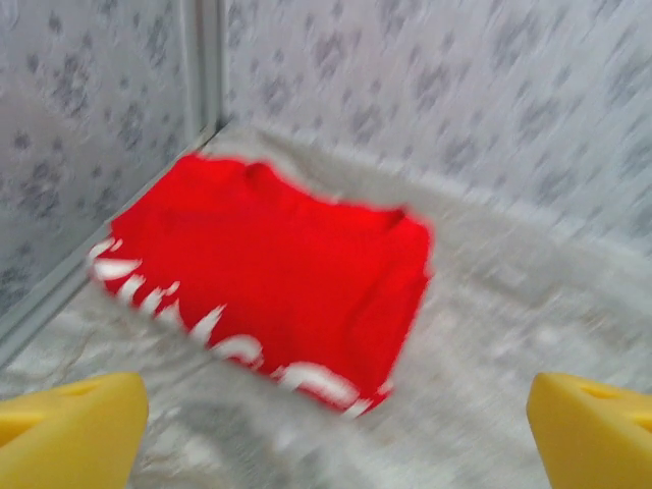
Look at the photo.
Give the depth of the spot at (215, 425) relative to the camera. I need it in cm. approximately 24.7 centimeters
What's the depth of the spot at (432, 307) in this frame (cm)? approximately 34.5 centimeters
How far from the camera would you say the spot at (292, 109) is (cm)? approximately 49.0 centimeters
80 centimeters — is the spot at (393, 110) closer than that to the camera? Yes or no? yes
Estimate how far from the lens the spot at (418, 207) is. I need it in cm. approximately 43.8 centimeters
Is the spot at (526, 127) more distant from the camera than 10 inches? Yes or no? yes
